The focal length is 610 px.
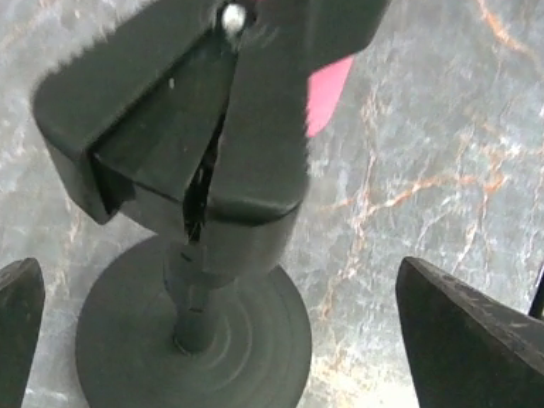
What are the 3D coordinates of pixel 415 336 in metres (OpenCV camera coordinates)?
(0.031, 0.029, 0.138)

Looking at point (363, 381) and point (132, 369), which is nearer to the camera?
point (132, 369)

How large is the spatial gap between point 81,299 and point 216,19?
9.07 inches

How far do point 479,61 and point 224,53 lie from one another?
327 mm

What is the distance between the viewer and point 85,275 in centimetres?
29.5

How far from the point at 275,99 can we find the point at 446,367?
6.6 centimetres

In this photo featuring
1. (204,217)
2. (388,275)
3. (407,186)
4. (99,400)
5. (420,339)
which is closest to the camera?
(204,217)

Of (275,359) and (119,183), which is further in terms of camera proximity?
(275,359)

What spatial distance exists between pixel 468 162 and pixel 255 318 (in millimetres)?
154

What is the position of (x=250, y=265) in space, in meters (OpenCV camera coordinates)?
(-0.003, 0.009, 0.087)

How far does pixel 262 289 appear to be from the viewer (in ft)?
0.96

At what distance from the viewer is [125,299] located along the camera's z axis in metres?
0.28

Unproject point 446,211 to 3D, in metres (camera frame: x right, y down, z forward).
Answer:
(0.093, 0.004, 0.336)

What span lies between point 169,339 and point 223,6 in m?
0.21

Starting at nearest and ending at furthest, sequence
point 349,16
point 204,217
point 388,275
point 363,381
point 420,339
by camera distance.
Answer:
point 204,217 → point 349,16 → point 420,339 → point 363,381 → point 388,275

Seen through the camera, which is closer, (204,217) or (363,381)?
(204,217)

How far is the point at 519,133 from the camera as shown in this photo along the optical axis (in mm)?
363

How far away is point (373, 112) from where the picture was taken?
35.5 centimetres

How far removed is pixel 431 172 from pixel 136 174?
286 millimetres

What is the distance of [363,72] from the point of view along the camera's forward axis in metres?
0.36

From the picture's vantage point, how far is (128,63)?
0.08m

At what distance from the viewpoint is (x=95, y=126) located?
0.256 ft

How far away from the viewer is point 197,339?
267 mm
